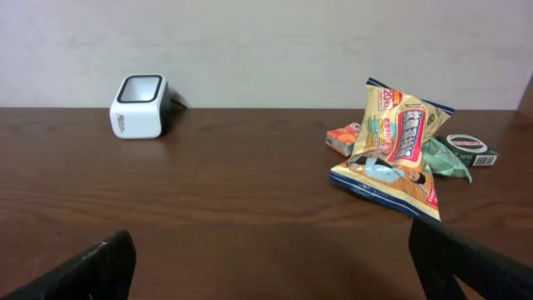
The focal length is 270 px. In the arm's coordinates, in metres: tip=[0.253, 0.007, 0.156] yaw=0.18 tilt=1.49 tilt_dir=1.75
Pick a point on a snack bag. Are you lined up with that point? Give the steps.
Snack bag: at (386, 172)
Spot straight below the gripper: below the picture
Offset right in the picture ~ 0.145 m
Offset up in the picture ~ 0.204 m
Picture right, in the arm's axes = (cos(yaw), sin(yaw)) = (cos(0.18), sin(0.18)) = (0.984, 0.179)
Picture up, in the arm's axes = (-sin(yaw), cos(yaw)) = (-0.179, 0.984)
Move = offset right * picture right + offset up * picture up = 0.145 * (0.984, 0.179) + 0.204 * (-0.179, 0.984) = (0.106, 0.227) m
New position = tip + move = (0.253, 0.007) + (0.106, 0.227) = (0.359, 0.234) m
Length of the move = sqrt(0.106**2 + 0.227**2) = 0.251 m
Lined up (within 0.02 m)? 0.251 >= 0.02, so no
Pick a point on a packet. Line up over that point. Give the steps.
Packet: at (445, 163)
Spot straight below the gripper: below the picture
Offset right in the picture ~ 0.253 m
Offset up in the picture ~ 0.256 m
Picture right, in the arm's axes = (cos(yaw), sin(yaw)) = (cos(0.18), sin(0.18)) = (0.984, 0.179)
Picture up, in the arm's axes = (-sin(yaw), cos(yaw)) = (-0.179, 0.984)
Move = offset right * picture right + offset up * picture up = 0.253 * (0.984, 0.179) + 0.256 * (-0.179, 0.984) = (0.203, 0.297) m
New position = tip + move = (0.253, 0.007) + (0.203, 0.297) = (0.456, 0.304) m
Length of the move = sqrt(0.203**2 + 0.297**2) = 0.360 m
Lined up to begin with (within 0.02 m)? 0.360 >= 0.02, so no
